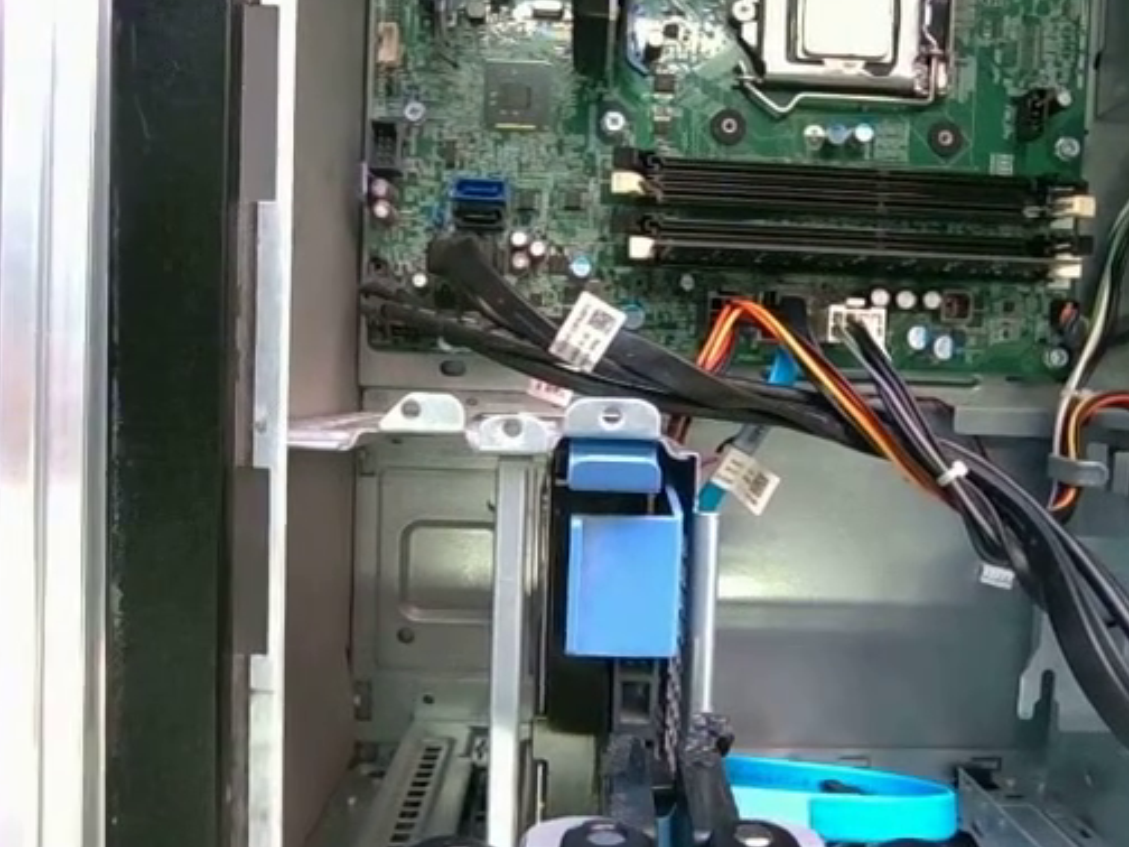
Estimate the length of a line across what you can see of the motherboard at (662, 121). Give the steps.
True size ≈ 24.6 cm
Endpoints: (367, 117), (1084, 129)
Size in pixels = √((1084 - 367)² + (129 - 117)²) = 717 px
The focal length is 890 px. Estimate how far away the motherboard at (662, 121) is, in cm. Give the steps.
Depth = focal length · true size / size in pixels = 890 · 24.6 / 717 = 30.5 cm
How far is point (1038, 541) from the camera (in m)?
0.242
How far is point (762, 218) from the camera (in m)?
0.294
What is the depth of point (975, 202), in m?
0.298
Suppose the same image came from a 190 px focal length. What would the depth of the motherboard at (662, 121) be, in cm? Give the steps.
Depth = focal length · true size / size in pixels = 190 · 24.6 / 717 = 6.5 cm
